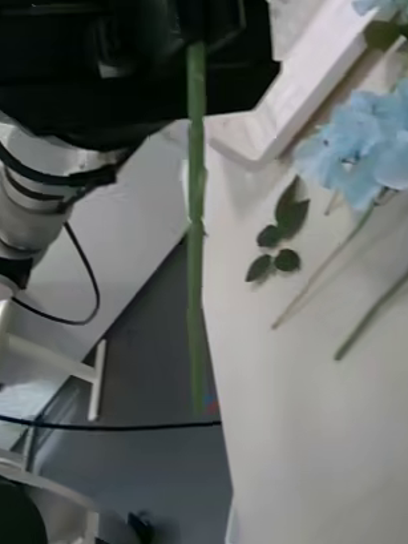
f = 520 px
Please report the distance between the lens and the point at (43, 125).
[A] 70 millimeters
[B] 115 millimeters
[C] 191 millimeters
[C] 191 millimeters

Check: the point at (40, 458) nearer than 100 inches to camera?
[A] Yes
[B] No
[B] No

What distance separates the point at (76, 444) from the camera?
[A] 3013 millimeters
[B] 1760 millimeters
[A] 3013 millimeters

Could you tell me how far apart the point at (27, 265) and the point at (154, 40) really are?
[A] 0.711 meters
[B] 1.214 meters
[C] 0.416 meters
[C] 0.416 meters

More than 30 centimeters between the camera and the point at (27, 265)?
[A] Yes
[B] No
[A] Yes

